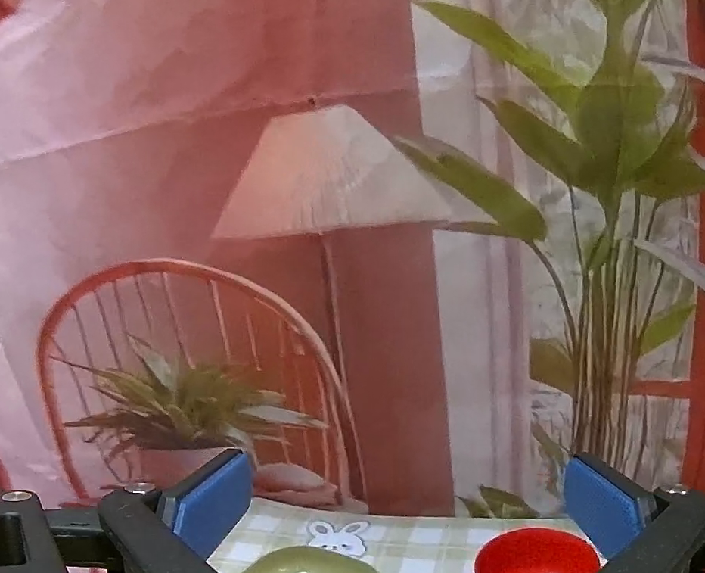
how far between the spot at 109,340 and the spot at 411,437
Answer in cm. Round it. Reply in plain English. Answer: Straight-line distance, the spot at 109,340 to the spot at 411,437: 38 cm.
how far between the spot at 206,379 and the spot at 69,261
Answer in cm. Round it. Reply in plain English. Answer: Straight-line distance, the spot at 206,379 to the spot at 69,261: 22 cm.
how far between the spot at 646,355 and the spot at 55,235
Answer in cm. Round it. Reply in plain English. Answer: Straight-line distance, the spot at 646,355 to the spot at 55,235: 69 cm.
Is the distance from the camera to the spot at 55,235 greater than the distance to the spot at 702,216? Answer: yes
